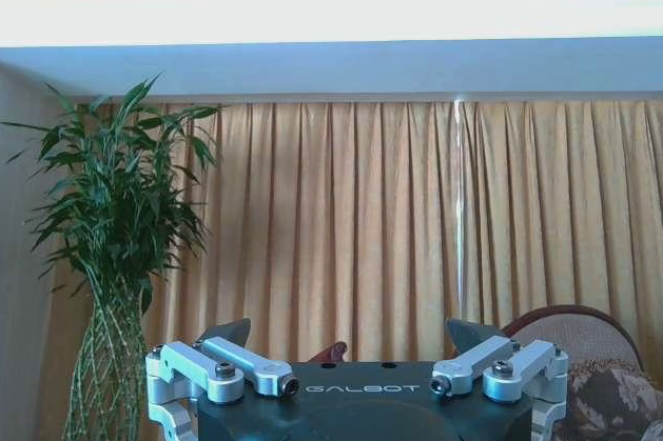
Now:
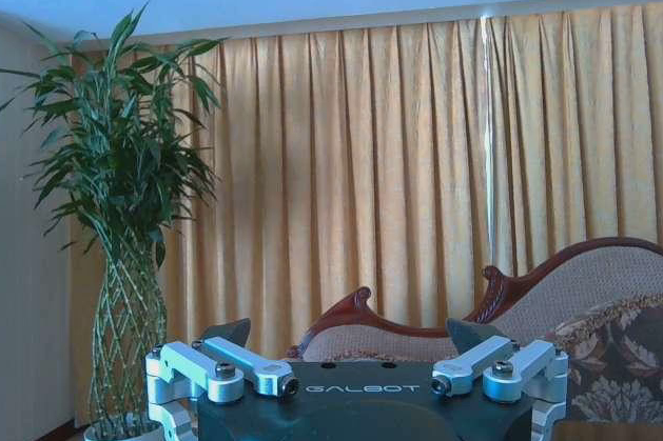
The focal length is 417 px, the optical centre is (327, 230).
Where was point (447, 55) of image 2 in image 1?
[424, 131]
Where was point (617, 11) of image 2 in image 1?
[570, 104]
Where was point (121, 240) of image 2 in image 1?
[111, 286]
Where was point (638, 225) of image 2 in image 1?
[592, 295]
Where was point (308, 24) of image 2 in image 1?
[301, 96]
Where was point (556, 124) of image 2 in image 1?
[519, 198]
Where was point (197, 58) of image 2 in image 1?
[197, 120]
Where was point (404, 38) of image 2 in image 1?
[386, 113]
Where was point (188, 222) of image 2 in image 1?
[175, 271]
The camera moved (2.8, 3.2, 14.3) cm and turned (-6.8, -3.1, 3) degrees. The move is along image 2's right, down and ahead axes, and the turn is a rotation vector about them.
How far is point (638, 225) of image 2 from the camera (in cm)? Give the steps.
Same point in image 1: (592, 295)
Lens distortion: small
With the camera's turn undone = (592, 295) rotated by (6.8, 3.1, -3) degrees = (624, 232)
Shift in x = 624 − 638 = -14 px
Pixels from centre = 624 − 327 = 297 px
Depth = (focal length × move right − pixels from centre × move ahead) / shift = (417 × 2.8 − 297 × 14.3) / (-14) = (1167.6 − 4247.1) / (-14) = -3079.5 / (-14) = 220.0 cm
